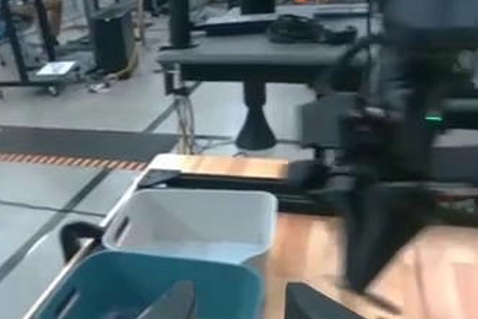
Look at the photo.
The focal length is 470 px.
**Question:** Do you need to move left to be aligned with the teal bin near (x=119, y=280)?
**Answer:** yes

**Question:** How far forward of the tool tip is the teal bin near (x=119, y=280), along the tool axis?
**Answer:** The approach depth from the fingertips to the teal bin near (x=119, y=280) is about 38.3 centimeters.

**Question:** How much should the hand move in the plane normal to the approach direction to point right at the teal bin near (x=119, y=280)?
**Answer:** Aligning the claw with the teal bin near (x=119, y=280) in the gripper frame takes 10.3 centimeters left and 19.2 centimeters down.

